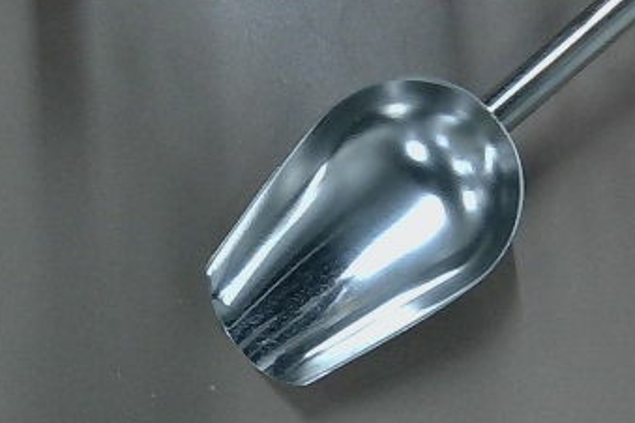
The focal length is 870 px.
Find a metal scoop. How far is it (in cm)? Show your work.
Position in the image: (386, 214)
Opposite edges: (385, 83), (518, 217)
Size in the image = sqrt((518 - 385)**2 + (217 - 83)**2) = 189 px
Physical size ~ 7.9 cm
Depth = focal length * physical size / size in the image = 870 * 7.9 / 189 = 36.4 cm
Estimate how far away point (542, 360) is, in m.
0.39
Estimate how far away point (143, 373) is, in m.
0.40
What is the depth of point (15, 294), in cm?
40.3
